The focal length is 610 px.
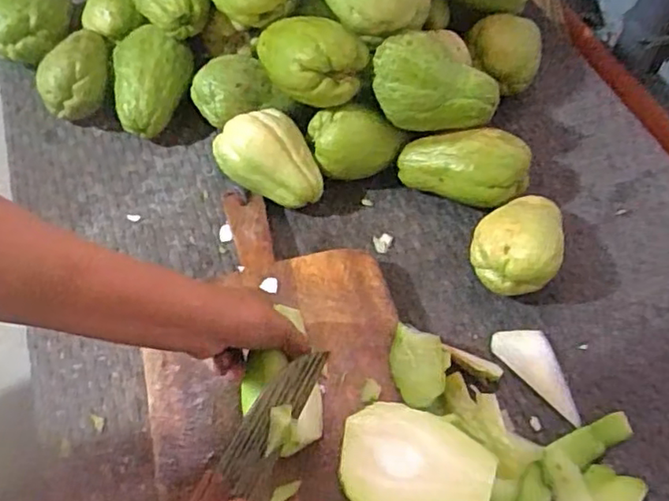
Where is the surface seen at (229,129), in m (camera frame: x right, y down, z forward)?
(-0.111, -0.128, 0.648)

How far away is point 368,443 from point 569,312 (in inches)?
10.43

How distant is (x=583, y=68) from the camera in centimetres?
79.8

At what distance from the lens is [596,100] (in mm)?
772

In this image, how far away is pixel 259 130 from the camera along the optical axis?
2.067ft

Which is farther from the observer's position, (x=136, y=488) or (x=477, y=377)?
(x=477, y=377)

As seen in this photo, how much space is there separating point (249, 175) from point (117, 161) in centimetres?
17.0

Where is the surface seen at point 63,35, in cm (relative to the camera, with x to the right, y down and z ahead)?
(-33.2, -26.4, 75.0)

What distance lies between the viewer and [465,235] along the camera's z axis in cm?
67.1

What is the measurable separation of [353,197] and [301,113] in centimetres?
10.9

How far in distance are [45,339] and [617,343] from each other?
21.67 inches

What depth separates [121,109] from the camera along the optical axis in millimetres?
685

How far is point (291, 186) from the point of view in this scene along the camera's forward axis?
2.094ft

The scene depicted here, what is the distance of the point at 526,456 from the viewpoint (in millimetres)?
511

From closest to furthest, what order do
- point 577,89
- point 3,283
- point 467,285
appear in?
point 3,283
point 467,285
point 577,89

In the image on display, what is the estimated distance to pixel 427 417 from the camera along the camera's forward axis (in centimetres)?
48.8

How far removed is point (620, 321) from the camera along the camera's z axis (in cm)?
60.9

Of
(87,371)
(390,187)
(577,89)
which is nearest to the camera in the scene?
(87,371)

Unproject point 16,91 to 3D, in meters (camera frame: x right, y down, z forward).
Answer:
(-0.393, -0.197, 0.757)

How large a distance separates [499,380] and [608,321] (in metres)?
0.134

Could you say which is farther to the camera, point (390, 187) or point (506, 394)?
point (390, 187)

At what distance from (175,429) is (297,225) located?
0.252 m

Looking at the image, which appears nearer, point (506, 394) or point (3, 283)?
point (3, 283)
